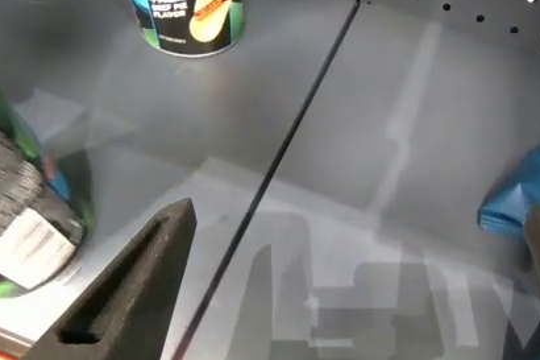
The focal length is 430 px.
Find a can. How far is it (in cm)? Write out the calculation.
Position in the image: (190, 19)
Endpoints: (138, 23), (243, 23)
Span in pixels = 243 - 138 = 105 px
Actual span ≈ 6.4 cm
Depth = focal length × actual span / span in pixels = 430 × 6.4 / 105 = 26.2 cm
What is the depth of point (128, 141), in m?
0.246
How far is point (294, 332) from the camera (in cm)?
20.1
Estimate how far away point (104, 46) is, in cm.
28.3
